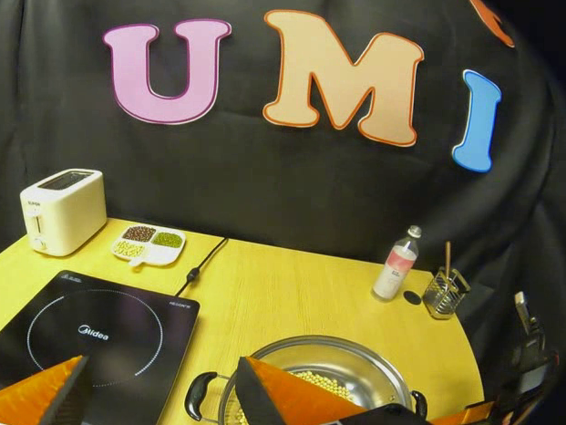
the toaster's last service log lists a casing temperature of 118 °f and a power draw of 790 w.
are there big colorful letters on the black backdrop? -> yes, there are large colorful letters on it.
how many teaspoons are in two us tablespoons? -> there are 6 teaspoons in two us tablespoons.
What's the distance from my viewpoint to the point at 223,128? [meters] -> 0.583m.
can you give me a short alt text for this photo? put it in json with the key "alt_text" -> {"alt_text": "a robot's view of a yellow table with a toaster, a cooktop, a divided dish, a bottle and a metal pot"}
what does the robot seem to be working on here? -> some kind of cooking or food prep
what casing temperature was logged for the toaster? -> 118 °f
Does the black induction cooktop at 92,343 appear closer to the camera than the bottle at 396,263 in this picture? -> Yes.
How far does the steel pot at 356,366 lie from the point of view of this shot? [meters] -> 0.352m.
